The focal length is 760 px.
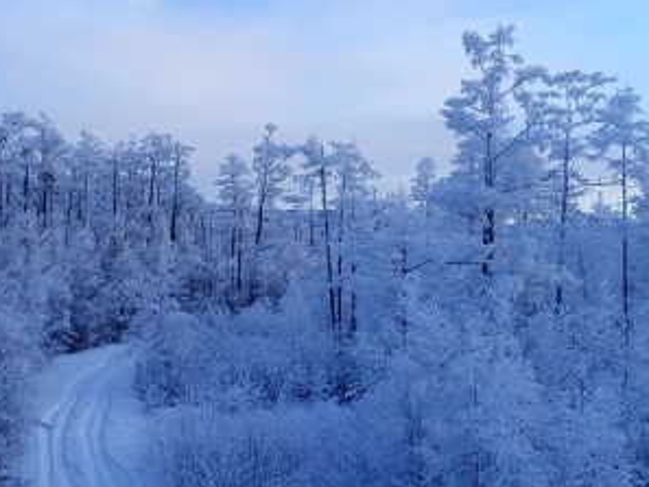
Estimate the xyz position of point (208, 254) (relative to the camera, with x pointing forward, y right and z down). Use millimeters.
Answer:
(63778, -9904, 917)

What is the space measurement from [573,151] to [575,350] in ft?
51.9

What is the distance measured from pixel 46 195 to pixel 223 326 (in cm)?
3663

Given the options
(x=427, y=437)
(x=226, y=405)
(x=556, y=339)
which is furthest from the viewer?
(x=226, y=405)

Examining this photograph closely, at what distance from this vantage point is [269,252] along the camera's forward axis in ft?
202

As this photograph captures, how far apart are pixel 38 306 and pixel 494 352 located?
24.5 m

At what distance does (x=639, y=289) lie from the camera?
49057 millimetres

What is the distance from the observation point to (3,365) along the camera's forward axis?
73.0 ft

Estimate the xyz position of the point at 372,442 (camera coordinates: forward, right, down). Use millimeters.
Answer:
(20784, 1162, 5221)

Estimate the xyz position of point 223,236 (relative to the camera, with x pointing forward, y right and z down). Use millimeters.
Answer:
(74938, -10111, -658)

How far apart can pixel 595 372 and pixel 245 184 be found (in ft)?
148

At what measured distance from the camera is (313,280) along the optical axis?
53246 millimetres

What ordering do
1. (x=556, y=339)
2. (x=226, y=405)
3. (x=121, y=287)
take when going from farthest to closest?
(x=121, y=287)
(x=226, y=405)
(x=556, y=339)

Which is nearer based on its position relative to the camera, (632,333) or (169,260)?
(632,333)

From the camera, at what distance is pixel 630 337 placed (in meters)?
26.2

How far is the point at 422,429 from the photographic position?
61.9 ft

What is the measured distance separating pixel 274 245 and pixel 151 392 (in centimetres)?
3108

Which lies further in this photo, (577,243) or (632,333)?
(577,243)

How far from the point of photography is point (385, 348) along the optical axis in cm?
2547

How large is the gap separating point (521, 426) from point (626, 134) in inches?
1006

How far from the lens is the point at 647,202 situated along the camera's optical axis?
4133 cm

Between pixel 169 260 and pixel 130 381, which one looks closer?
pixel 130 381

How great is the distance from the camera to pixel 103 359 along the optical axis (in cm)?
4301
